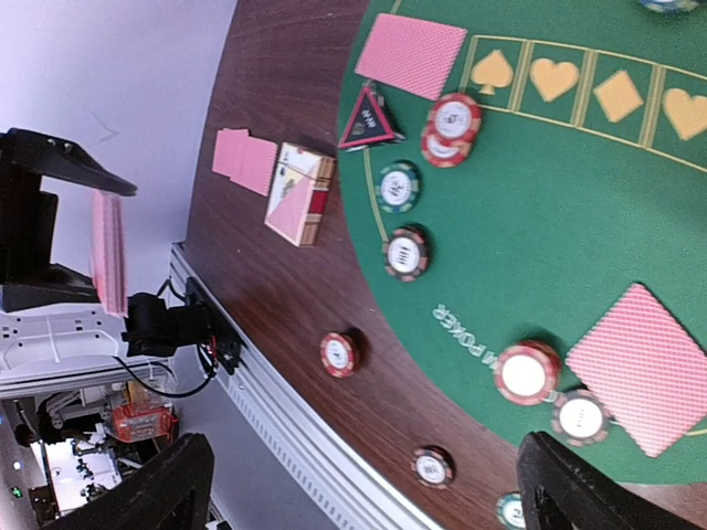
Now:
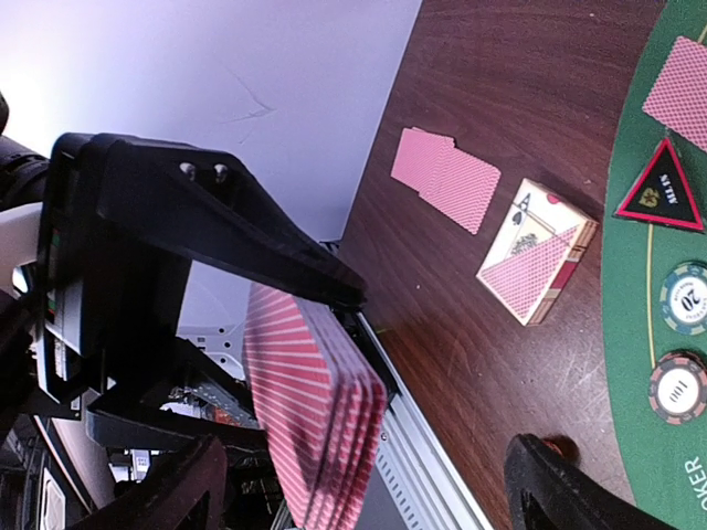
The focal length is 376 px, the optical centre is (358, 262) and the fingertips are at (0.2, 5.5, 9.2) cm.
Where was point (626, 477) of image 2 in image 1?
[400, 341]
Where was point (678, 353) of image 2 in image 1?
[398, 228]
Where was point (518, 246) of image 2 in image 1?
[285, 191]
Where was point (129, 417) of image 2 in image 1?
[26, 283]
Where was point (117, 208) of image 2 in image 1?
[20, 160]
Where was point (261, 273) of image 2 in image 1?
[84, 180]
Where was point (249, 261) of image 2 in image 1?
[79, 174]
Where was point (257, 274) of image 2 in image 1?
[83, 181]
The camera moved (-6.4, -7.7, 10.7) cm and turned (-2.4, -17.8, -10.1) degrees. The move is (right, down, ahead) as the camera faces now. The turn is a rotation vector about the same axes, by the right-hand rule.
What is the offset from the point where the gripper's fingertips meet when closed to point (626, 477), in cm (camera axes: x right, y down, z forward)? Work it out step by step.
Match in image 1: (400, 341)
Lens distortion: too large to triangulate
Depth ~ 17.6 cm
Right of the camera ~ 17.8 cm
Down from the camera ~ 14.3 cm
From the fingertips = (right, down, depth) - fingertips = (17.8, 14.3, 17.6) - (0.2, 5.5, 9.2) = (17.6, 8.8, 8.4) cm
Between the fingers? no
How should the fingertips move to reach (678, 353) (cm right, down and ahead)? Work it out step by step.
Match in image 1: (398, 228)
Lens distortion: too large to triangulate
Depth ~ 15.8 cm
Right of the camera ~ 18.6 cm
Down from the camera ~ 5.3 cm
From the fingertips = (right, down, depth) - fingertips = (18.6, 5.3, 15.8) - (0.2, 5.5, 9.2) = (18.4, -0.2, 6.6) cm
Between the fingers? no
